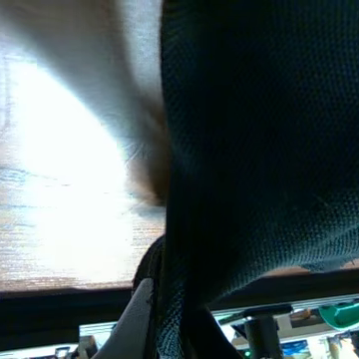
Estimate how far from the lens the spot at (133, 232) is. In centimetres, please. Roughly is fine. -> I'd estimate 12 cm.
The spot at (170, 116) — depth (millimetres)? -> That's 67 mm.
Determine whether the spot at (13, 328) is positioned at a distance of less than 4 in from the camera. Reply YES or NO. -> NO.
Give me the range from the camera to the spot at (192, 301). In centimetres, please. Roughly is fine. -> The spot at (192, 301) sits about 8 cm away.
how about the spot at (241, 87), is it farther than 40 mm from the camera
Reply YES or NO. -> YES.
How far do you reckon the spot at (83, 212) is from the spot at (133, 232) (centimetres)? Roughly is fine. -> About 3 cm apart.
